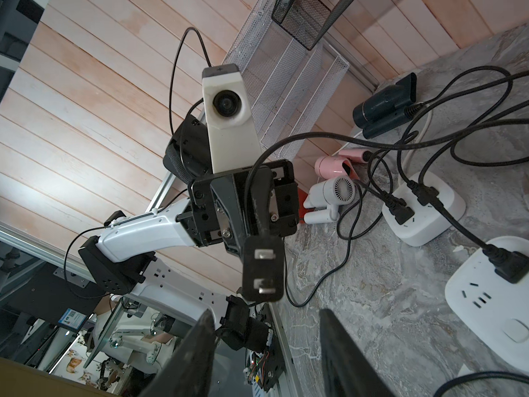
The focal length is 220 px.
Question: For someone being photographed and looking back at this camera, is the black plug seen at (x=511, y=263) on their left or right?
Answer: left

Question: Scanning this image left to right, as in English, would you reach the white power strip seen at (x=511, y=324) before or after the centre?
Answer: after

Question: A horizontal line sweeps down the photo from the top edge. Which of the white power strip or the black plug does it touch first?
Answer: the black plug

Question: If this image loads line by line from the bottom up, which of the white power strip or the black plug appears on screen first?
Answer: the white power strip

